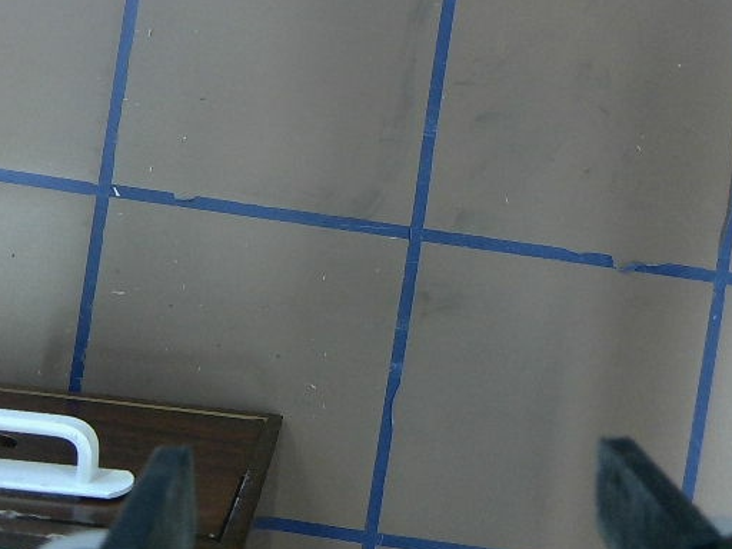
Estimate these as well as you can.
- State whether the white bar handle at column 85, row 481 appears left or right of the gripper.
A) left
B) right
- A) left
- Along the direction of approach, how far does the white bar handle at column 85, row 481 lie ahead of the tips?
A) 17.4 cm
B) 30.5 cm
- A) 17.4 cm
